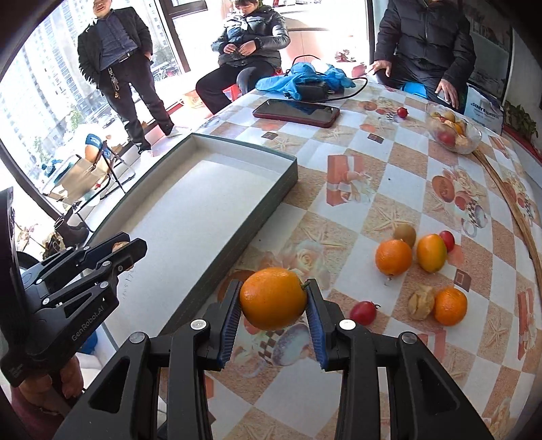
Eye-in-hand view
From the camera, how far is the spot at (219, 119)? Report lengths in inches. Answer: I'd estimate 15.0 in.
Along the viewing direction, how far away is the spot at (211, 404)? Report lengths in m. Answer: The camera is 0.136 m from the spot at (211, 404).
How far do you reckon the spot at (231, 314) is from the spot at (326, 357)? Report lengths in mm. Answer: Approximately 45 mm.
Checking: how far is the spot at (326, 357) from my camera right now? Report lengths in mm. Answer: Maybe 63 mm.
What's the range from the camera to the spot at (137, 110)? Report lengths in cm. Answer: 137.5 cm from the camera.
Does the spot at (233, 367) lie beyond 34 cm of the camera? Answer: no
